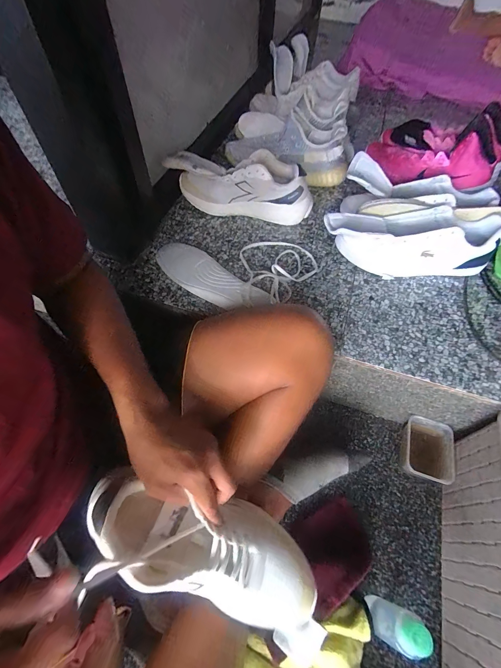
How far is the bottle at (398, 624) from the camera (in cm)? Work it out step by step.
Opposite edges: (363, 598), (433, 645)
Physical size across the view ≈ 11.4 cm
Size in the image = √((433 - 363)² + (645 - 598)²) = 84 px
Focal length ≈ 300 px
Distance = focal length × physical size / size in the image = 300 × 11.4 / 84 = 40.7 cm
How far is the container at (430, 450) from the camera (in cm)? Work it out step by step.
Opposite edges: (428, 419), (428, 480)
Physical size across the view ≈ 11.4 cm
Size in the image = 480 - 419 = 61 px
Distance = focal length × physical size / size in the image = 300 × 11.4 / 61 = 56.1 cm
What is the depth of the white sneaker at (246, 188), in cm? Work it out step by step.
Opposite edges: (163, 165), (307, 185)
Physical size across the view ≈ 31.6 cm
Size in the image = √((307 - 163)² + (185 - 165)²) = 145 px
Distance = focal length × physical size / size in the image = 300 × 31.6 / 145 = 65.4 cm
